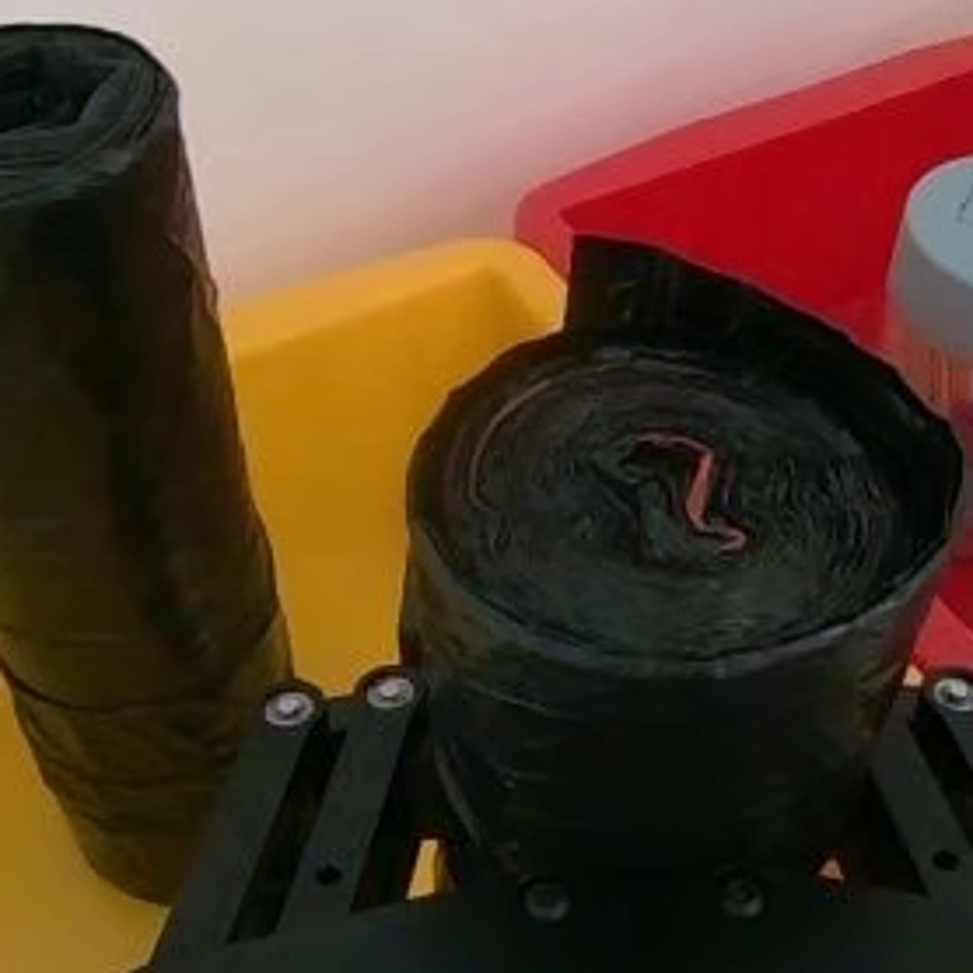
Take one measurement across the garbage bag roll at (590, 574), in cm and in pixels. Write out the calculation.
True span ≈ 4.5 cm
Edges: (408, 511), (897, 681)
Apparent span = √((897 − 408)² + (681 − 511)²) = 518 px
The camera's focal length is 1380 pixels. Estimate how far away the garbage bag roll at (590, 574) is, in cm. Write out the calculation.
Distance from the camera = focal length × true span / apparent span = 1380 × 4.5 / 518 = 12.0 cm
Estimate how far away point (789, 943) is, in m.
0.116
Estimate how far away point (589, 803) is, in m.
0.119
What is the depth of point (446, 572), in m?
0.116
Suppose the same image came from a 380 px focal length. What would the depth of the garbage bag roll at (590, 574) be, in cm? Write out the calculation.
Distance from the camera = focal length × true span / apparent span = 380 × 4.5 / 518 = 3.3 cm
